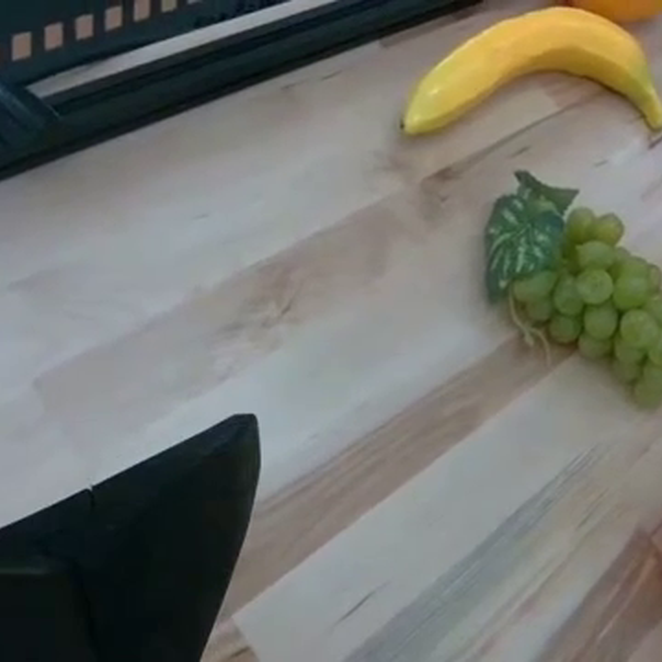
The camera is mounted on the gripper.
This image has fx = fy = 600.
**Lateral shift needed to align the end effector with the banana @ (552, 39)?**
That's 0.076 meters to the right.

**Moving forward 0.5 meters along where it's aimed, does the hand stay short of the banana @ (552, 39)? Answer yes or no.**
no

